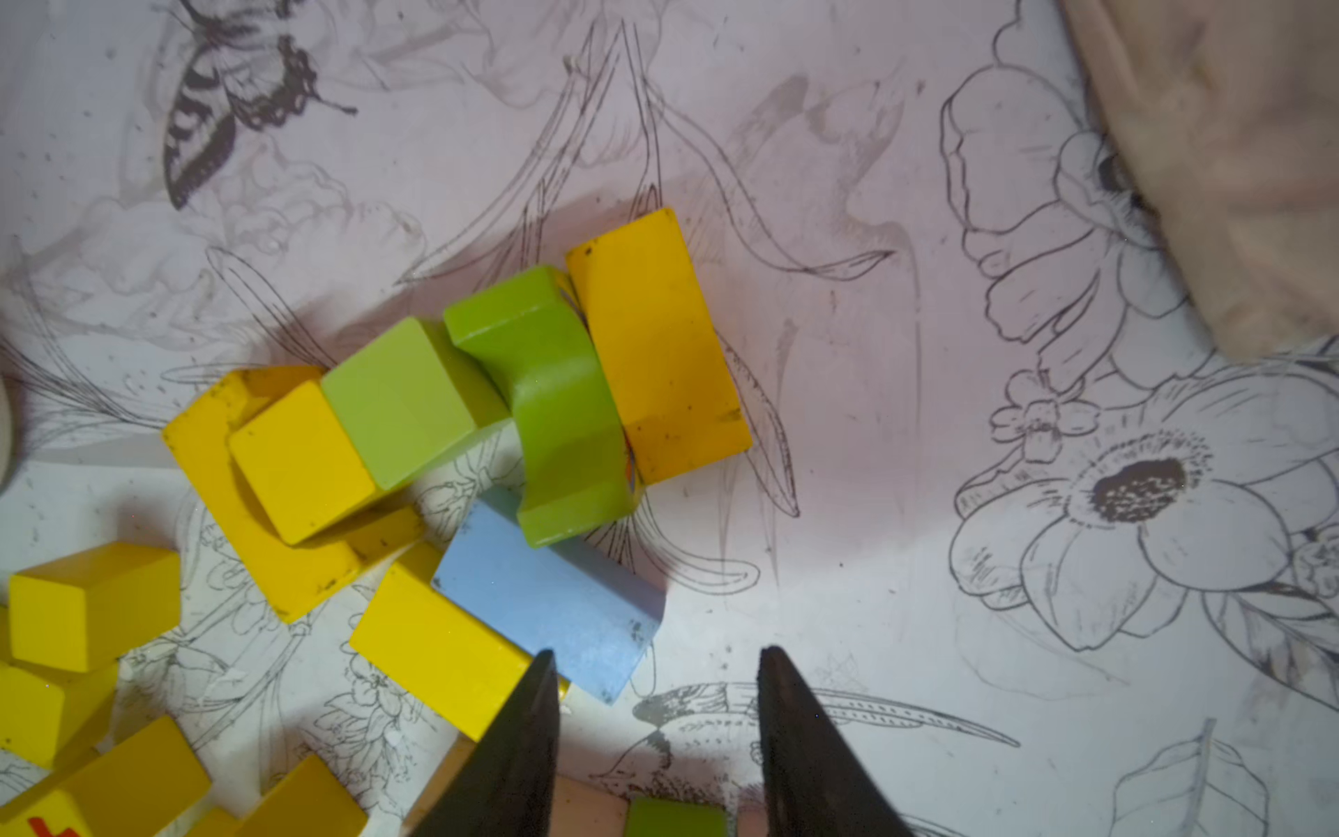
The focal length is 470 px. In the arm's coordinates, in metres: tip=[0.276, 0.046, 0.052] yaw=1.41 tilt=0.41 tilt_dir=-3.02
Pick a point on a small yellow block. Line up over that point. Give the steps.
Small yellow block: pixel (104, 582)
Going straight down, the gripper lands at: (678, 582)
Error right in the image ≈ -0.165 m
Error up in the image ≈ 0.001 m
Image right, in the arm's axes = (cos(yaw), sin(yaw)) = (cos(1.41), sin(1.41)) = (0.160, 0.987)
Image up, in the arm's axes = (-sin(yaw), cos(yaw)) = (-0.987, 0.160)
Move = error right · image right + error up · image up = -0.165 · (0.160, 0.987) + 0.001 · (-0.987, 0.160) = (-0.027, -0.163) m
Goal = tip + move = (0.276, 0.046) + (-0.027, -0.163) = (0.249, -0.117) m
Distance to move = √((-0.027)² + (-0.163)²) = 0.165 m
Lined up to begin with (within 0.02 m)? 0.165 ≥ 0.02, so no
